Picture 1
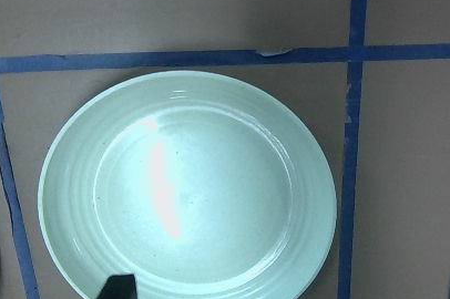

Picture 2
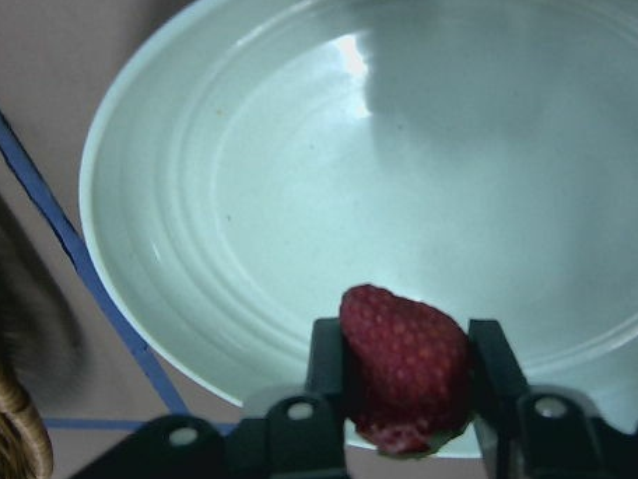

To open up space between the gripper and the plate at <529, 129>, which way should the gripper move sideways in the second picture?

left

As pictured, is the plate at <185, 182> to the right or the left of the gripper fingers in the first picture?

left

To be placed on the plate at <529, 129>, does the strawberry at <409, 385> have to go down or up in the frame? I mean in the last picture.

up

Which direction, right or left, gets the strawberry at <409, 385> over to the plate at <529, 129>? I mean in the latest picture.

right

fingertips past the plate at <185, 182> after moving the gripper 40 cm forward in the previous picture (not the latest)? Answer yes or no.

yes

